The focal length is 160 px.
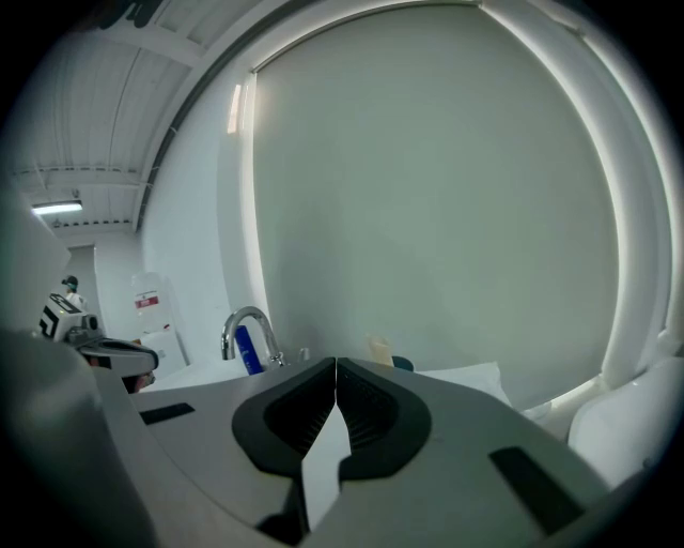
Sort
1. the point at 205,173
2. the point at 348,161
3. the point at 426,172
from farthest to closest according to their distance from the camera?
the point at 205,173, the point at 348,161, the point at 426,172

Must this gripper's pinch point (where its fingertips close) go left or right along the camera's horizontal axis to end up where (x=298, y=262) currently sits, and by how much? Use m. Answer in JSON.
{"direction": "left", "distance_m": 0.141}

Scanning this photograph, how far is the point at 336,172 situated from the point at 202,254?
0.613 meters

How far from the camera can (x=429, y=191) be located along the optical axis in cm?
36.5

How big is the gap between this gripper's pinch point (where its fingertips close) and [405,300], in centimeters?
37.2

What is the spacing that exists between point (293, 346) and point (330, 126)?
2.725 feet

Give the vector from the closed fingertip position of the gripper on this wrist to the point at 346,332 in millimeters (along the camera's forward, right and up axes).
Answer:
(405, 25, -130)

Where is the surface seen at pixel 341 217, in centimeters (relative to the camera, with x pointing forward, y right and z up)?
(46.7, 0.1, 17.6)

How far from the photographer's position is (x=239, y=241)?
57.0cm

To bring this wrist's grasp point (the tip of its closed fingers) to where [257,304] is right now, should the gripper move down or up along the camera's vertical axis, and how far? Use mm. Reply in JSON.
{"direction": "down", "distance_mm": 62}

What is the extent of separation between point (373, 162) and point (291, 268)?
43.6 cm

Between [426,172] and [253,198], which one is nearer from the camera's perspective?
[426,172]

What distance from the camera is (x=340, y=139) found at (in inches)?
16.90

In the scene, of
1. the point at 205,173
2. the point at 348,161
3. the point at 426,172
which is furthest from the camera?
the point at 205,173

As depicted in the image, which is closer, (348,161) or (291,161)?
(348,161)

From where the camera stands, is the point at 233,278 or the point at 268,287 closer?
the point at 233,278

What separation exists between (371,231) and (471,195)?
29.1cm

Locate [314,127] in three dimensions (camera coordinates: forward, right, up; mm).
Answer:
(454, -95, 534)

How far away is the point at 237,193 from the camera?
56.3 cm

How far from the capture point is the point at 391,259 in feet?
1.409

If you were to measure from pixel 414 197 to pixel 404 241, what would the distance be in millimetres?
122

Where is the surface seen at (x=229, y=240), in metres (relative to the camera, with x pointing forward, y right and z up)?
(0.527, -0.420, 0.136)

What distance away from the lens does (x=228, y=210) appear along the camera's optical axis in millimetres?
523

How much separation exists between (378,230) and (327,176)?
0.246 m

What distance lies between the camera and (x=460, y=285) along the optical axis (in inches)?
14.52

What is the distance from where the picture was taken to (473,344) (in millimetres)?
366

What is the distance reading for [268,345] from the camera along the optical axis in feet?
1.154
